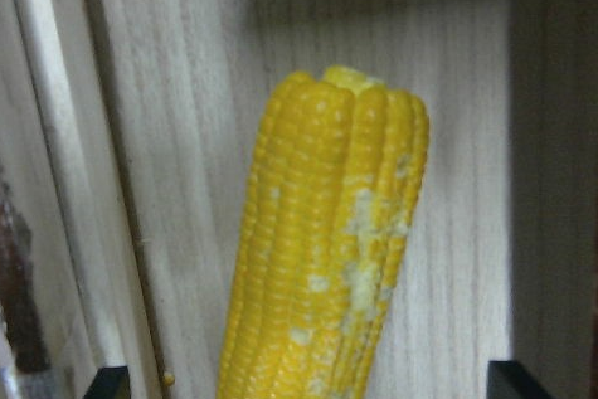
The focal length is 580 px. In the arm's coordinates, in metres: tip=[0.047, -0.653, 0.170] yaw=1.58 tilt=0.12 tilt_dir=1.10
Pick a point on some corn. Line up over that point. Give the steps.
Corn: at (340, 142)
Going straight down, the gripper lands at: (302, 370)
Gap right in the image ≈ 0.012 m
Gap up in the image ≈ 0.064 m
Image right, in the arm's axes = (cos(yaw), sin(yaw)) = (cos(1.58), sin(1.58)) = (-0.009, 1.000)
Image up, in the arm's axes = (-sin(yaw), cos(yaw)) = (-1.000, -0.009)
Move = gap right × image right + gap up × image up = 0.012 × (-0.009, 1.000) + 0.064 × (-1.000, -0.009) = (-0.064, 0.011) m
New position = tip + move = (0.047, -0.653) + (-0.064, 0.011) = (-0.017, -0.642) m
Length of the move = √((-0.064)² + 0.011²) = 0.065 m
Lined up before moving (within 0.02 m)? 0.065 ≥ 0.02, so no
